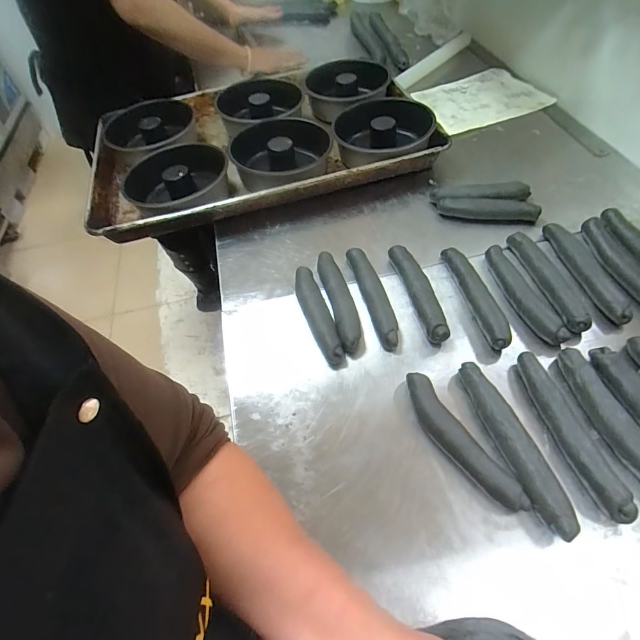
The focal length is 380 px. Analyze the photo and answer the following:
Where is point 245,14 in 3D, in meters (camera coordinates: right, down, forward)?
(-0.214, -0.879, 1.095)

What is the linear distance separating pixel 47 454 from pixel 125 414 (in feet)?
0.139

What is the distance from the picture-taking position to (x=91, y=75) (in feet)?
2.782

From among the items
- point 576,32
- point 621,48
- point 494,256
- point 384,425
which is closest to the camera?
point 384,425

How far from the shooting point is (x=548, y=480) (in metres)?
0.346

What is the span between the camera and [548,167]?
651 mm

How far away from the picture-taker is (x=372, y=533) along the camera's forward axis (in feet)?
1.152

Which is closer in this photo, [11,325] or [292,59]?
[11,325]

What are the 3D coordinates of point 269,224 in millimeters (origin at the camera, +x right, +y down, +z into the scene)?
(-80, -153, 607)

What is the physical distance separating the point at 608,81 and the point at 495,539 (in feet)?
2.604

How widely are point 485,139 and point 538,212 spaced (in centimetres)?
23.5

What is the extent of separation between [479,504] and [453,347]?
0.173 metres

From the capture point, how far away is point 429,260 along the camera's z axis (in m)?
0.534

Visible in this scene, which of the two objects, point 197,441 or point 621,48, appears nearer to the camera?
point 197,441

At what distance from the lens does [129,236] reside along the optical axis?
0.586 m

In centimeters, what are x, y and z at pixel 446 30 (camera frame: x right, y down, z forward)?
(30.1, -69.0, 90.8)

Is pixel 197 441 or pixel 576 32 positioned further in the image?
pixel 576 32

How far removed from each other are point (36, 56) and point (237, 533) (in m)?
1.124

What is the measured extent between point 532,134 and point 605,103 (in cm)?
13.7

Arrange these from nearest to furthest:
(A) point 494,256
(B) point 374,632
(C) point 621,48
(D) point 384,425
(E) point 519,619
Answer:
(B) point 374,632
(E) point 519,619
(D) point 384,425
(A) point 494,256
(C) point 621,48

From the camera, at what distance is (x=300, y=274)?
0.511 meters

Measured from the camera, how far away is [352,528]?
1.162 ft

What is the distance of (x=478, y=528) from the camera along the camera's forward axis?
1.139 ft
